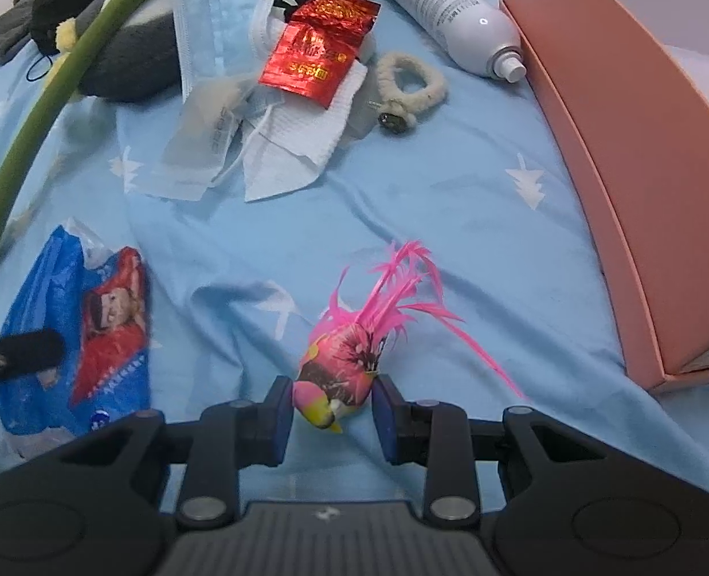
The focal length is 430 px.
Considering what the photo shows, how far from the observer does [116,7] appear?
0.263m

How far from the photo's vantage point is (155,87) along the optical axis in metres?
0.321

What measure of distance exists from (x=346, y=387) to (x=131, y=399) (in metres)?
0.123

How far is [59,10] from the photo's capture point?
1.346 ft

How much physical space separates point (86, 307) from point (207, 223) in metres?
0.094

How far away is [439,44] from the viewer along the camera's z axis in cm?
31.9

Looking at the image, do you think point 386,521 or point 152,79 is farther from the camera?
point 152,79

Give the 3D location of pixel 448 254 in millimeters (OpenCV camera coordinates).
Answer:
(51, -18, 225)

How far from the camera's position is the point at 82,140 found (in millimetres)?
323

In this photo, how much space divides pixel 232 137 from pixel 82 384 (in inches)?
7.41

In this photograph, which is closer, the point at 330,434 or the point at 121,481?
the point at 121,481

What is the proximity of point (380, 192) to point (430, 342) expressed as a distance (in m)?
0.098

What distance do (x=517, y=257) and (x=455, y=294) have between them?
0.147 ft

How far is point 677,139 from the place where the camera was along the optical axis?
125 mm

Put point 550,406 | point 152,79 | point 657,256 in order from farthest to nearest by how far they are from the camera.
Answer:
point 152,79 → point 550,406 → point 657,256

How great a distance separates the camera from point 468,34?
26.8 cm

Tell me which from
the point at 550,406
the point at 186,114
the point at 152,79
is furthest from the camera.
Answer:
the point at 152,79

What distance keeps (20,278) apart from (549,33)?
43.0cm

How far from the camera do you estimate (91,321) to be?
0.639 feet

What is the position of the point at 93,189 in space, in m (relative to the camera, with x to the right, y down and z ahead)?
(-0.209, -0.079, 0.291)

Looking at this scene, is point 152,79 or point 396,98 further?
point 152,79

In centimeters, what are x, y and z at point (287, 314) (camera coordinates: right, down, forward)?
(-3.3, 1.3, 21.0)

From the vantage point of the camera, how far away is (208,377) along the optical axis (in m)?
0.200
